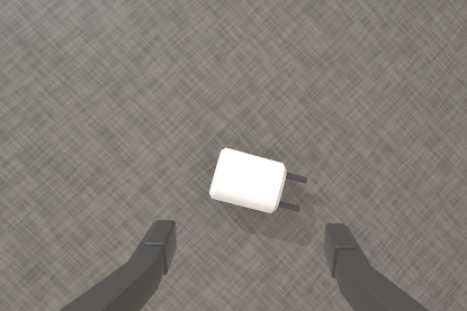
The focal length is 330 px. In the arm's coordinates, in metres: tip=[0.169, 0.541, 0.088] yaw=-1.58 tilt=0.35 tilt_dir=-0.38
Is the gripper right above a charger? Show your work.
Charger: pixel (251, 181)
Where the gripper would land: (238, 210)
Offset right in the image ≈ 0.005 m
Offset up in the image ≈ 0.022 m
Image right, in the arm's axes = (cos(yaw), sin(yaw)) = (cos(-1.58), sin(-1.58)) = (-0.009, -1.000)
Image up, in the arm's axes = (-sin(yaw), cos(yaw)) = (1.000, -0.009)
Move = offset right · image right + offset up · image up = 0.005 · (-0.009, -1.000) + 0.022 · (1.000, -0.009) = (0.022, -0.005) m
Target = tip + move = (0.169, 0.541) + (0.022, -0.005) = (0.191, 0.536) m
Length of the move = √(0.022² + (-0.005)²) = 0.023 m
Lined up (within 0.02 m)? 0.023 ≥ 0.02, so no
